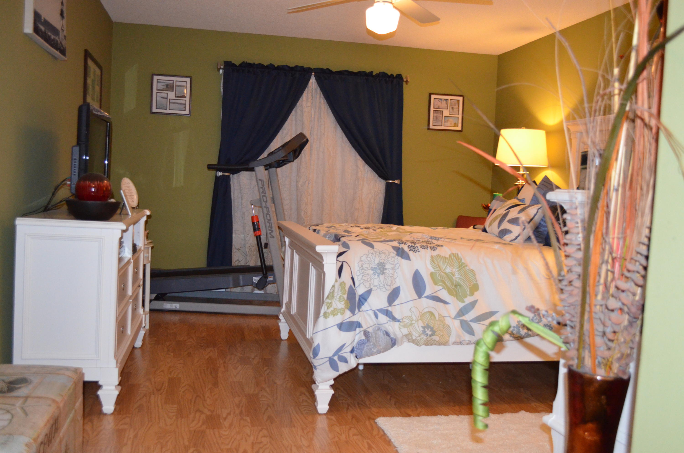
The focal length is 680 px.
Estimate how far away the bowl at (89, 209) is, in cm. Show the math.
Edge pixels: (65, 202), (119, 205)
Actual size ≈ 25.3 cm
Apparent size = √((119 − 65)² + (205 − 202)²) = 54 px
Depth = focal length × actual size / apparent size = 680 × 25.3 / 54 = 318.6 cm
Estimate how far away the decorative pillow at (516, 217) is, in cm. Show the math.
Edge pixels: (491, 213), (533, 232)
Actual size ≈ 28.9 cm
Apparent size = √((533 − 491)² + (232 − 213)²) = 46 px
Depth = focal length × actual size / apparent size = 680 × 28.9 / 46 = 427.2 cm
